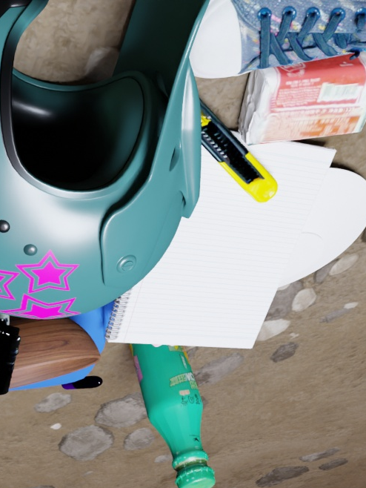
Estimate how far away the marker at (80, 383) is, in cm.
86.1
